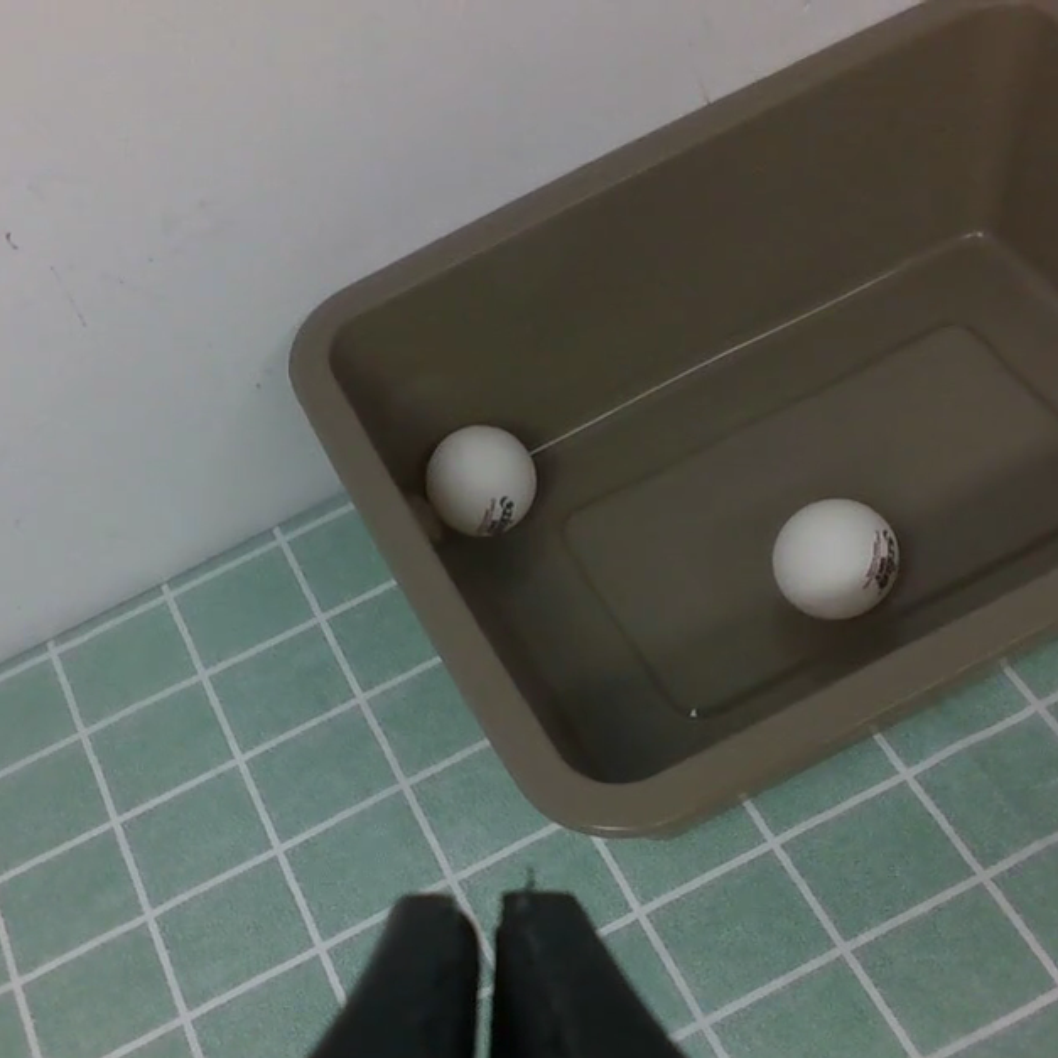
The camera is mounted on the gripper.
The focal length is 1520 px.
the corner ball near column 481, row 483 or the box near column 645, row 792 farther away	The corner ball
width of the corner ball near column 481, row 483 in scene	4.0 cm
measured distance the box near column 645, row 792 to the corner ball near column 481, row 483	16.9 cm
